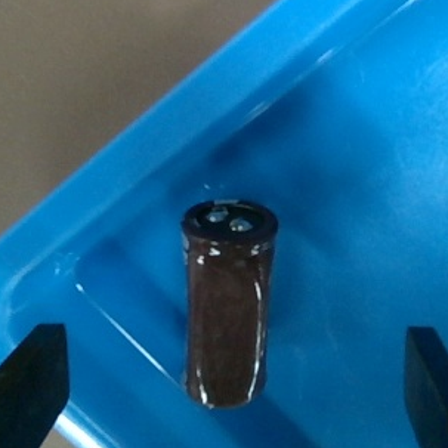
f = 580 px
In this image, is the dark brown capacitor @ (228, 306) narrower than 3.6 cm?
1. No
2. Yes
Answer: 2.
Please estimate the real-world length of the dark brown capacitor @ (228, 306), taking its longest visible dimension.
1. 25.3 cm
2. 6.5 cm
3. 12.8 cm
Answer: 2.
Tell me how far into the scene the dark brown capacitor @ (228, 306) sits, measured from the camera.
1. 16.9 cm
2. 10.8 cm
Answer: 1.
